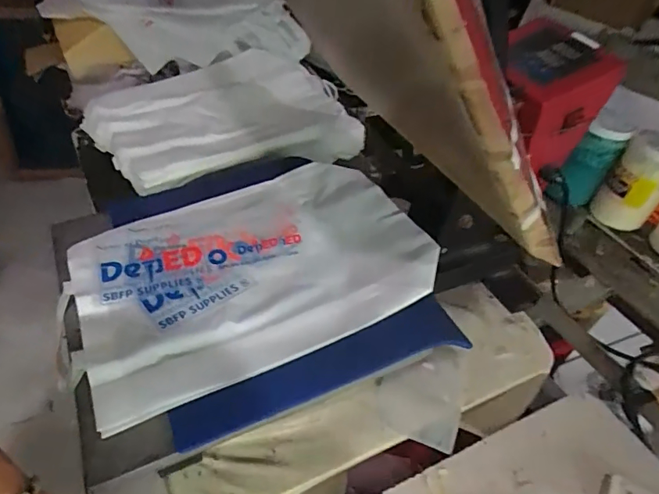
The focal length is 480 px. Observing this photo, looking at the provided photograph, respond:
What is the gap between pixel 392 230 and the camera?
24.78 inches

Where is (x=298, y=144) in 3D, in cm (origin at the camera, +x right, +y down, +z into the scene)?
(-5.7, -18.4, 86.4)

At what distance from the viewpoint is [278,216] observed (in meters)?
0.650

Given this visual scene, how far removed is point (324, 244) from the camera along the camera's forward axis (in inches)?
24.55

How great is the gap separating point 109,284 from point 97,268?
29 millimetres

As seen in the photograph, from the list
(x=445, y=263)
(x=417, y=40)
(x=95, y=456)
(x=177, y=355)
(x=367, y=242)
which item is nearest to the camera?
(x=95, y=456)

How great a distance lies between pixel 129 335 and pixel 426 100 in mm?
801

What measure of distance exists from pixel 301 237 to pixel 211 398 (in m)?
0.242

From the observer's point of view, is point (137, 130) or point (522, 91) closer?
point (522, 91)

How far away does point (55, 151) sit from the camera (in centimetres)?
152.9

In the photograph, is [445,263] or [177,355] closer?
[177,355]

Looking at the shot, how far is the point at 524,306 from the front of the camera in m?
0.771

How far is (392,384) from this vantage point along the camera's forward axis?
654 millimetres

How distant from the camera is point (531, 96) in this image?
0.543 metres

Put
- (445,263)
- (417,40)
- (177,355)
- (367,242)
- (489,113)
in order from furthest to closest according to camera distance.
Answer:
(417,40), (445,263), (367,242), (177,355), (489,113)

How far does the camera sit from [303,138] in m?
0.867

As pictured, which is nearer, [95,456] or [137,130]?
[95,456]

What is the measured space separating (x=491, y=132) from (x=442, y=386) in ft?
1.392

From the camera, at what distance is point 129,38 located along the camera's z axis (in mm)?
1085

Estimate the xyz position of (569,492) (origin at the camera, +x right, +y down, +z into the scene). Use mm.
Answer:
(277, 286, 584)

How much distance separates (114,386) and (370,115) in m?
0.843

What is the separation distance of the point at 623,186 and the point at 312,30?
1.941ft

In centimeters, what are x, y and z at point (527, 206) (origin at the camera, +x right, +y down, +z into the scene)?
(15.9, -3.3, 40.5)
